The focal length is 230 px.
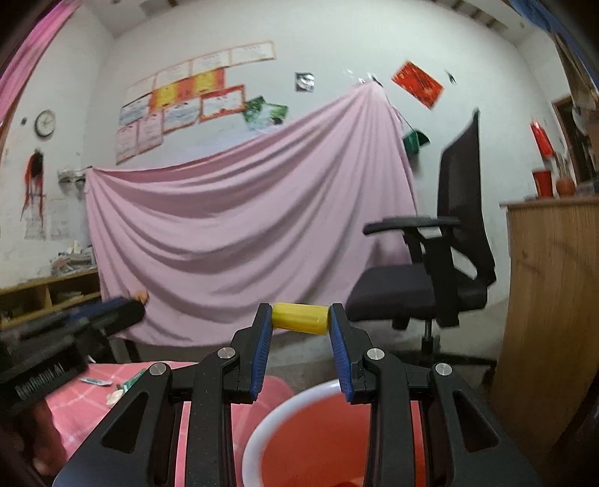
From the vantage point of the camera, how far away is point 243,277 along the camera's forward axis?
1.04 metres

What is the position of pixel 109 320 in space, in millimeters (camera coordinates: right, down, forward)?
(-112, 42, 97)

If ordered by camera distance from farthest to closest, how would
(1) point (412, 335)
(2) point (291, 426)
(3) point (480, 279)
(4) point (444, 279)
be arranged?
1. (1) point (412, 335)
2. (3) point (480, 279)
3. (4) point (444, 279)
4. (2) point (291, 426)

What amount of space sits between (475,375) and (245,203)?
4.291 feet

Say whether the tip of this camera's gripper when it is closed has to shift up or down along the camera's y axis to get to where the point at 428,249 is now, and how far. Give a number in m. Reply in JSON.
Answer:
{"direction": "up", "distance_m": 0.037}

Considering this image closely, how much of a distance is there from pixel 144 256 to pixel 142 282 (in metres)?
0.14

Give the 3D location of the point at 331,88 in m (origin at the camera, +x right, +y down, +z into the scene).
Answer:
(0.193, -0.907, 1.054)

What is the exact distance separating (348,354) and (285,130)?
1143 millimetres

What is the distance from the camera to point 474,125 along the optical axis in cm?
41.8

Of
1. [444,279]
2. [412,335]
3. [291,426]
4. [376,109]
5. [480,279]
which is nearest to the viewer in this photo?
[291,426]

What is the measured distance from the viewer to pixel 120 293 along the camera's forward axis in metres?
0.96

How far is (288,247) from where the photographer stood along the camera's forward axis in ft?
3.43

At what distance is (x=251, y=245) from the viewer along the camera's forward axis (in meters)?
1.03

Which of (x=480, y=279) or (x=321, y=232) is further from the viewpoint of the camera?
(x=321, y=232)

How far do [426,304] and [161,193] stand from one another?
121.0cm

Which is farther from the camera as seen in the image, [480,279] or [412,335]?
[412,335]

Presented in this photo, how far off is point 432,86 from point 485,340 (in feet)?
5.20

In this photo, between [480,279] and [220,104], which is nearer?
[480,279]

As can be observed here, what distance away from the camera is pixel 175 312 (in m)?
1.02

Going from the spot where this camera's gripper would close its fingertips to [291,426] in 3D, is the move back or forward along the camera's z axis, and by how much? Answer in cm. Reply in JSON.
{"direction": "forward", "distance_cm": 11.0}

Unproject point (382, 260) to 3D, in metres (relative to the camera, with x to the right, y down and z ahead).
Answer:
(0.405, 0.050, 1.045)

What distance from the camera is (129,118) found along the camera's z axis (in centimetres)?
103.0

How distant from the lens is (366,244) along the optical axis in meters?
1.04

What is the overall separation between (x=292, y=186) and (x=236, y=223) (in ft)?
1.02

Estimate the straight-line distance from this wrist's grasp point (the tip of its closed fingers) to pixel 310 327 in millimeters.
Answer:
22

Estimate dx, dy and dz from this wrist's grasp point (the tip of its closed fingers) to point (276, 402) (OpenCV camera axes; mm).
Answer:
(-34, 198, 167)

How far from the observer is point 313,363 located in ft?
3.68
